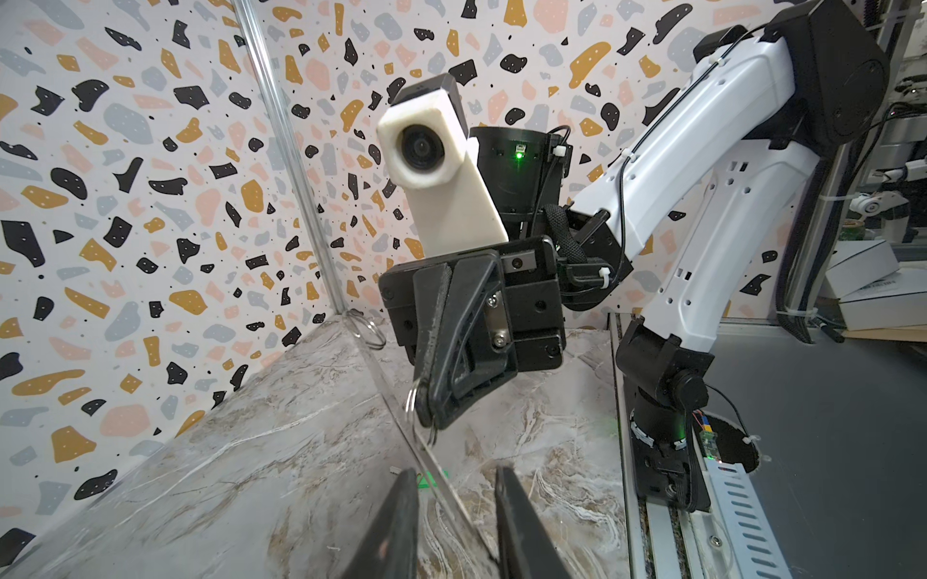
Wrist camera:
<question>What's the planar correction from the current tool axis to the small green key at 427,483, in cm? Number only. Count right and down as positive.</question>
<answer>-4.0, 29.9</answer>
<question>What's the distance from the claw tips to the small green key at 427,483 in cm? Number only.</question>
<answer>37.0</answer>
